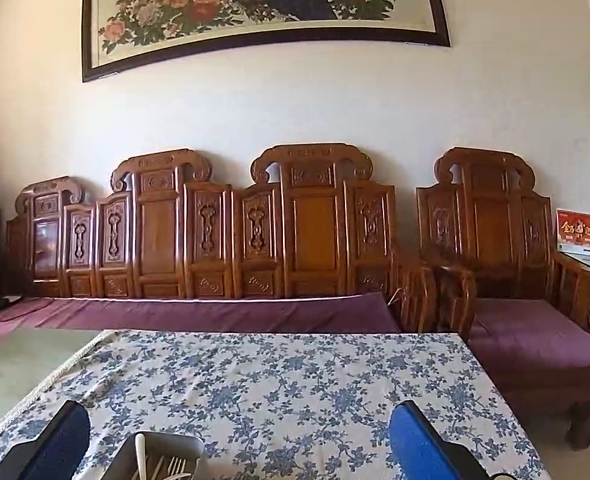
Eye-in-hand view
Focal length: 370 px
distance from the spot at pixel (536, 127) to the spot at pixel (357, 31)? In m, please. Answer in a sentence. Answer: Between the spot at pixel (536, 127) and the spot at pixel (357, 31), the distance is 0.970 m.
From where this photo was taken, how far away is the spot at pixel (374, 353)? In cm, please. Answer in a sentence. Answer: Seen from the camera, the spot at pixel (374, 353) lies at a depth of 82.2 cm.
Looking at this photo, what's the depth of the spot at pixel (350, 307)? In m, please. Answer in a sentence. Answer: From where the picture was taken, the spot at pixel (350, 307) is about 1.396 m away.
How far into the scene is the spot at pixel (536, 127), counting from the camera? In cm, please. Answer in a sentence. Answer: Along the camera's viewing axis, the spot at pixel (536, 127) is 150.7 cm out.
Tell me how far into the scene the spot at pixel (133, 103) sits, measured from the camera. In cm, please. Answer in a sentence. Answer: The distance from the camera to the spot at pixel (133, 103) is 165.3 cm.
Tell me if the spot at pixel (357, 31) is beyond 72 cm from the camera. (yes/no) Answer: yes
